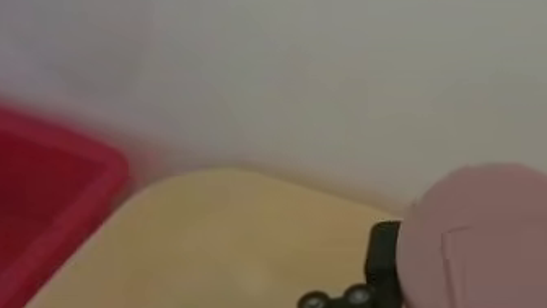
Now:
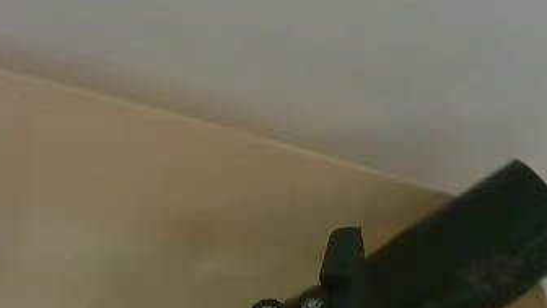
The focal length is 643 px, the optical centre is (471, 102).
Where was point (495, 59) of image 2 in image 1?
out of view
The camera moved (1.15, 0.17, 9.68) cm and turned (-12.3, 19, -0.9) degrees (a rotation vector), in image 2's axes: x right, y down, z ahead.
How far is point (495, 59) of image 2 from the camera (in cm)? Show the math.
Match in image 1: out of view, so can't triangulate
Depth by eye ≈ 23.3 cm
